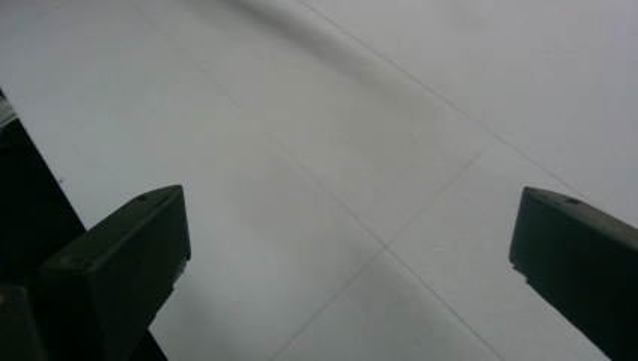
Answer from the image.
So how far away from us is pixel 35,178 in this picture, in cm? about 26.4 cm
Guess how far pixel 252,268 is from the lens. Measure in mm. about 164 mm
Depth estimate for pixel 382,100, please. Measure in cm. about 20.2 cm
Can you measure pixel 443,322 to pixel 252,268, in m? about 0.094 m
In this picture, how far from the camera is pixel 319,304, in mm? about 155 mm
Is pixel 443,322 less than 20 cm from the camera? yes
